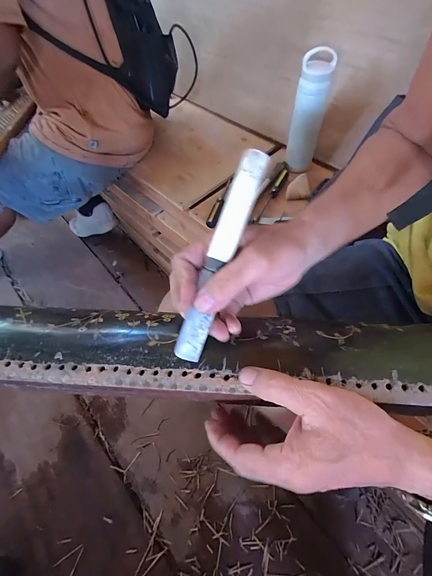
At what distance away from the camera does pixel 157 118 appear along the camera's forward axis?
82.1 cm

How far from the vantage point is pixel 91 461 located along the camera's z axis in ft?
2.08

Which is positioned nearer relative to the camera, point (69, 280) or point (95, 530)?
point (95, 530)

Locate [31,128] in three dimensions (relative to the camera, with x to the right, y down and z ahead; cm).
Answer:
(-44.3, -38.3, 66.3)

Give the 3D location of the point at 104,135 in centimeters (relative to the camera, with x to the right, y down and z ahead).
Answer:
(-25.6, -35.2, 63.7)

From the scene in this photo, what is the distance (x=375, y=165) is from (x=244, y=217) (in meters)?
0.17

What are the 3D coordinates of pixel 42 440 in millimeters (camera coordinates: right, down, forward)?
(-407, 358, 646)

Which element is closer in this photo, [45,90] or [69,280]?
[45,90]

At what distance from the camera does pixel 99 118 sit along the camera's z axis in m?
0.64

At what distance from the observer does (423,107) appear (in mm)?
266

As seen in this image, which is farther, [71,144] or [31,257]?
[31,257]

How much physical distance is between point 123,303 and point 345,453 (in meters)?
0.76

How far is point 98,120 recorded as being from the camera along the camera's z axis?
2.092 ft

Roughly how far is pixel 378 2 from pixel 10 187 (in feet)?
2.87

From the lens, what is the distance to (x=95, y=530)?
56.5cm

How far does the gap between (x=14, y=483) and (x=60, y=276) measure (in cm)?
58.3

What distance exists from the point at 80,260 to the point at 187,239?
1.571 feet

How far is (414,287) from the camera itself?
335 millimetres

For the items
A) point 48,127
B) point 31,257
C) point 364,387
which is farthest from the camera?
point 31,257

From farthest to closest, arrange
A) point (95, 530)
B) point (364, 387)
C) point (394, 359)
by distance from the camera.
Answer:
point (95, 530)
point (394, 359)
point (364, 387)

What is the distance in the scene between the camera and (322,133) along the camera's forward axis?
0.63 m

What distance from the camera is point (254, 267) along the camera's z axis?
22.7 cm

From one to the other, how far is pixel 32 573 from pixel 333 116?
1.10 meters
